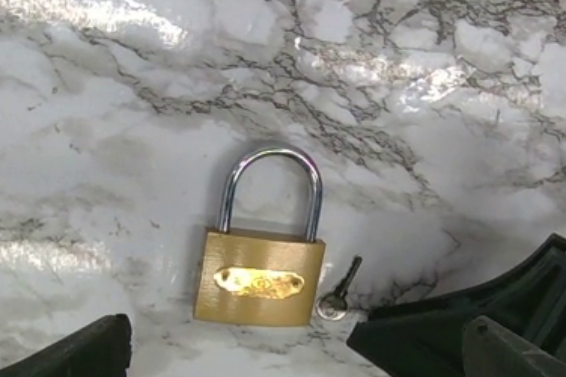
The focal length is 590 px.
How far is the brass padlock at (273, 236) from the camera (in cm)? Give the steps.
Actual span ≈ 5.9 cm
Edges: (216, 227), (323, 245)
Span in pixels = √((323 - 216)² + (245 - 227)²) = 109 px
Distance from the camera = focal length × actual span / span in pixels = 590 × 5.9 / 109 = 31.9 cm
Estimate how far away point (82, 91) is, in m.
0.28
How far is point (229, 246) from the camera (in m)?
0.31
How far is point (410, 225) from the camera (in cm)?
35.5
